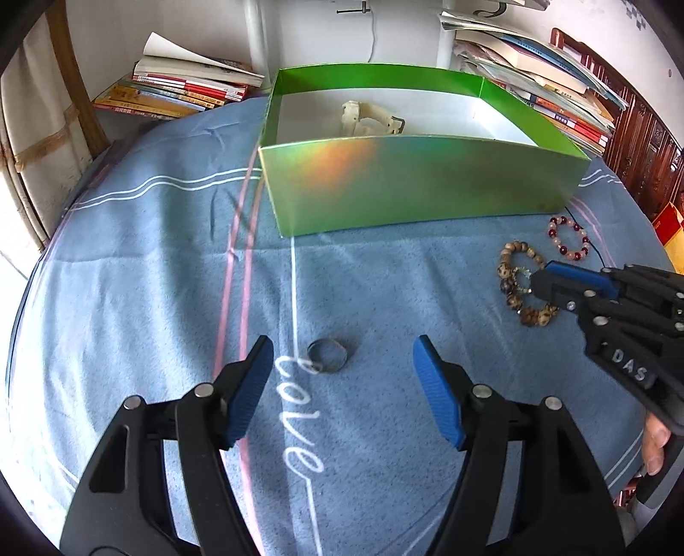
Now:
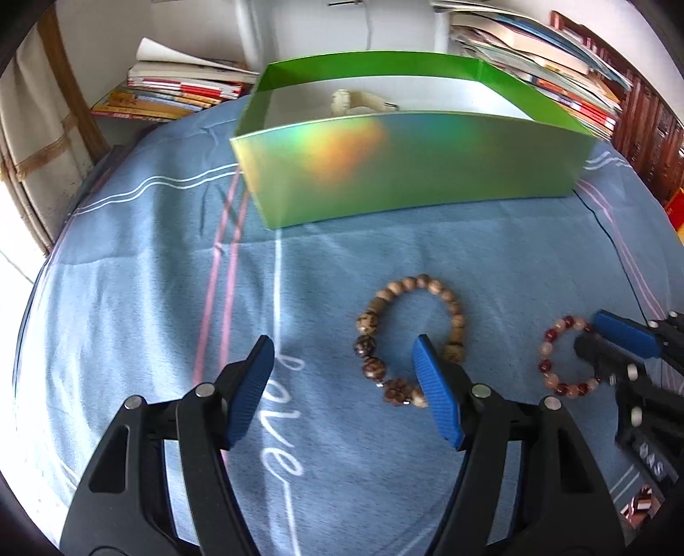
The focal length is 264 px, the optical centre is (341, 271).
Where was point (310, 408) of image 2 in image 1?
[330, 409]
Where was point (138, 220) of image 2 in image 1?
[143, 220]
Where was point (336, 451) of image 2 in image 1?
[355, 448]
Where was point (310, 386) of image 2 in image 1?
[329, 388]
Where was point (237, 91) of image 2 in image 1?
[242, 93]
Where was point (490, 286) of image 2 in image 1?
[489, 297]
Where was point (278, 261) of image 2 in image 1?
[294, 269]
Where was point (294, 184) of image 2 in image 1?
[313, 197]
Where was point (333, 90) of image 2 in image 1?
[343, 101]
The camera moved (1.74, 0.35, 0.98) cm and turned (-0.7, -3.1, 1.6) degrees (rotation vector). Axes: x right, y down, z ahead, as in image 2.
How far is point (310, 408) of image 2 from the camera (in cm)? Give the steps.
In image 1: (330, 409)
Lens distortion: too large to triangulate
Depth ≈ 11.3 cm
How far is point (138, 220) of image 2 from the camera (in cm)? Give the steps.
In image 1: (143, 220)
Lens distortion: too large to triangulate
Depth ≈ 20.1 cm
